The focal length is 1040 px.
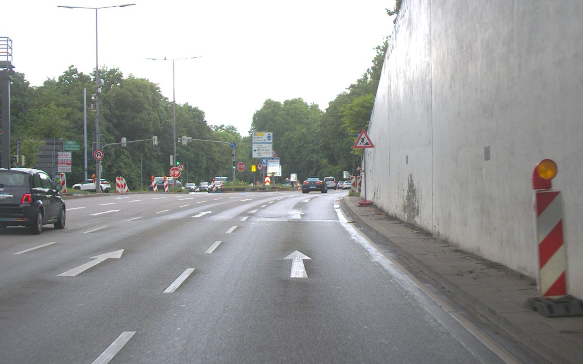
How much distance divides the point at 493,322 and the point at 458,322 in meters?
0.38

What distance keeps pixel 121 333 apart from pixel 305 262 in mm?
7271

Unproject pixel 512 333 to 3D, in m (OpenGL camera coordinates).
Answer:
(2.05, -1.42, -9.60)

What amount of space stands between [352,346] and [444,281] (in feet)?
17.6

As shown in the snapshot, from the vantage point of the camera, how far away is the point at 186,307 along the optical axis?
1100 centimetres

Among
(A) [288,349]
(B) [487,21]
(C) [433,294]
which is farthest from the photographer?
(B) [487,21]

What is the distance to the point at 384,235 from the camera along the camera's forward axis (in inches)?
922

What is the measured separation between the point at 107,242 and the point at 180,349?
11135 millimetres

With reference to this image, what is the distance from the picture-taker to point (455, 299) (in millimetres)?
12004

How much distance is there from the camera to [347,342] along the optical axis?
902cm

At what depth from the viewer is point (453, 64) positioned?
65.2 feet

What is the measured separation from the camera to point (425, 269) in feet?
51.0

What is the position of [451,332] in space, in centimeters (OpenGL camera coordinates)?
(149, -142, -961)

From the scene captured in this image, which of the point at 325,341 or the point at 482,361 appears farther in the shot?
the point at 325,341

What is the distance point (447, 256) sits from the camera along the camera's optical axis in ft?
54.6

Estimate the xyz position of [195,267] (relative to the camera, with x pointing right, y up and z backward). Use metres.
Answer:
(-1.39, -1.31, -15.31)

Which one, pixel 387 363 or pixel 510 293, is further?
pixel 510 293

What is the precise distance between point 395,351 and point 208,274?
616 centimetres

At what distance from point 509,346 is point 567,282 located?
150cm

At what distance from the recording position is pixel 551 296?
10021 mm

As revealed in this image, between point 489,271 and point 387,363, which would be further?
point 489,271

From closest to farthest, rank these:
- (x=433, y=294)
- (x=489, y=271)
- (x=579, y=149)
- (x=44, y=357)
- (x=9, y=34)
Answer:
(x=44, y=357), (x=579, y=149), (x=433, y=294), (x=489, y=271), (x=9, y=34)

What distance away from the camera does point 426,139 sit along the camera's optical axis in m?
24.2
